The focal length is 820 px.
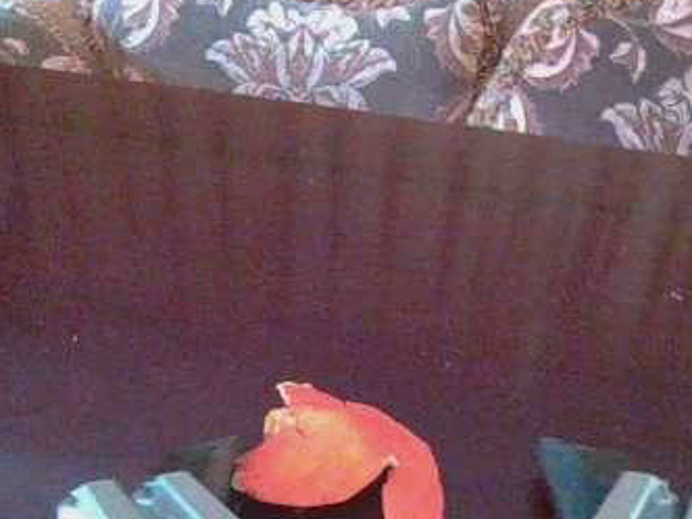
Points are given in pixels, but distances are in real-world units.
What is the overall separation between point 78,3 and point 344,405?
141.0 centimetres

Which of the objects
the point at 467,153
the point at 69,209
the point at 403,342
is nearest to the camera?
the point at 403,342

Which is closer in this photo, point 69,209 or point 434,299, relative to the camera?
point 434,299

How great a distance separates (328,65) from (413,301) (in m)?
1.132

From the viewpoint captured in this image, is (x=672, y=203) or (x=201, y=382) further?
(x=672, y=203)

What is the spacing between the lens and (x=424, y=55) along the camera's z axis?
1.340m

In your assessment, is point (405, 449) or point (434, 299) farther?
point (434, 299)

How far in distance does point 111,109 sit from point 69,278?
16.5 cm

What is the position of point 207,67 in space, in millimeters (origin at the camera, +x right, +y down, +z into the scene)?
(-234, -324, 1383)

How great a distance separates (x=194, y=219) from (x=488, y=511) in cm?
17.9

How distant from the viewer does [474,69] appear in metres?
1.355

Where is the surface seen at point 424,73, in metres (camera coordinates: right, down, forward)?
(0.129, -0.305, 1.345)

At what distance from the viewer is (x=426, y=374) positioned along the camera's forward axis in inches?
9.81

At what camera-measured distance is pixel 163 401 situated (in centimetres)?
23.7

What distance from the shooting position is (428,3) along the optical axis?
4.416 ft

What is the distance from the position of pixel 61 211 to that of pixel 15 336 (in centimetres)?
8.4

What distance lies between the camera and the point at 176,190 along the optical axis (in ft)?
1.157

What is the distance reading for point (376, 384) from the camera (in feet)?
0.801

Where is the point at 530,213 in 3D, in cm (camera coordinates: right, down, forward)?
(7.8, -1.9, 34.6)

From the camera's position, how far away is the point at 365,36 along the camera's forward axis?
4.441 feet

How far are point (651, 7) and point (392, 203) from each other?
1033 mm

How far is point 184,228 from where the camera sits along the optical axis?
323 millimetres

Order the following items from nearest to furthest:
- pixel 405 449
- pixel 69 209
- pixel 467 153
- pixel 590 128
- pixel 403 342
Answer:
1. pixel 405 449
2. pixel 403 342
3. pixel 69 209
4. pixel 467 153
5. pixel 590 128
